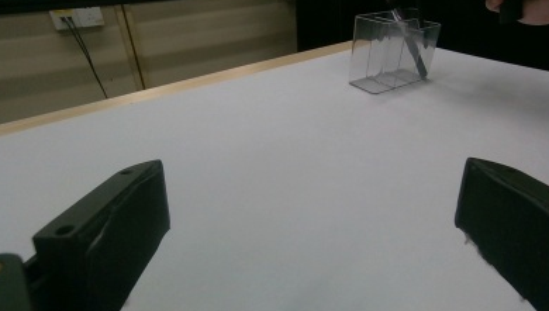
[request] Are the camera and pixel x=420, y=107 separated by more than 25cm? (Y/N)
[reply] Y.
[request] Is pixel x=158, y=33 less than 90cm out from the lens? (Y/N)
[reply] N.
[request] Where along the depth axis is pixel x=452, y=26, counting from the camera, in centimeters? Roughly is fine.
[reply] About 99cm.
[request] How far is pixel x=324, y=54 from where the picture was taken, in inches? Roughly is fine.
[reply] About 27in.
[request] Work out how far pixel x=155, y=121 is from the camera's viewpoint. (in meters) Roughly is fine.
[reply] I'd say 0.38m.
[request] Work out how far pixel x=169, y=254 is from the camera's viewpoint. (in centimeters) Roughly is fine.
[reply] Approximately 22cm.
